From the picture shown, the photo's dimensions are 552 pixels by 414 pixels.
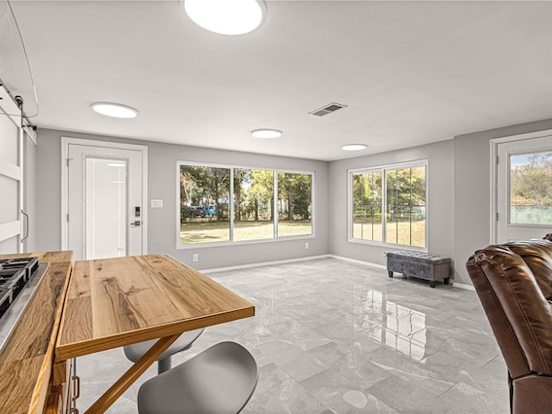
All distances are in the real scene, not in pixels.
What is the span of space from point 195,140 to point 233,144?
25.3 inches

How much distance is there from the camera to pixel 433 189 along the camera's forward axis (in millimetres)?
5118

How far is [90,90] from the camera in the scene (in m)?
2.92

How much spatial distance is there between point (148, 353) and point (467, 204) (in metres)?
4.83

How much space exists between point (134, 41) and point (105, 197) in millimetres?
3366

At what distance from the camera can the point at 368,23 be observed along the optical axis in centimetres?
181

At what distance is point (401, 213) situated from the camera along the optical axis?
570 centimetres

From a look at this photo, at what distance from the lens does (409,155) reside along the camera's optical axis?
5.49 metres

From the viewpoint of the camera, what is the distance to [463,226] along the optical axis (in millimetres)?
4503

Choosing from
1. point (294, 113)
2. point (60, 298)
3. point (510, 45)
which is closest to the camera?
point (60, 298)

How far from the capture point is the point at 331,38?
1.97m

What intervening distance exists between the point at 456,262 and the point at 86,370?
15.8 ft

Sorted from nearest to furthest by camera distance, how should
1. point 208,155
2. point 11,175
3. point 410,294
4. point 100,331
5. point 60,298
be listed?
point 100,331 < point 60,298 < point 11,175 < point 410,294 < point 208,155

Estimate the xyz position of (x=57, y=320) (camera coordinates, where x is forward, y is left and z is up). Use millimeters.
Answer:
(806, 559, -291)

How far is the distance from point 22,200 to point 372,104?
3.92 meters

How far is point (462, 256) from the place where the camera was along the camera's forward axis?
455 centimetres

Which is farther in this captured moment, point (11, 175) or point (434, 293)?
point (434, 293)

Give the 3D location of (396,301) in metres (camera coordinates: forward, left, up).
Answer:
(3.92, -1.57, -1.23)

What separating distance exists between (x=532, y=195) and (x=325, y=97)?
302 centimetres

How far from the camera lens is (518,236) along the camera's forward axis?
3.89 meters

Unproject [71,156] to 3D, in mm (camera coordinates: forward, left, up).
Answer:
(4559, 2968, 727)

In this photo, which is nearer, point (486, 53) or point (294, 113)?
point (486, 53)

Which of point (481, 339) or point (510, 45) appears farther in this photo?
point (481, 339)
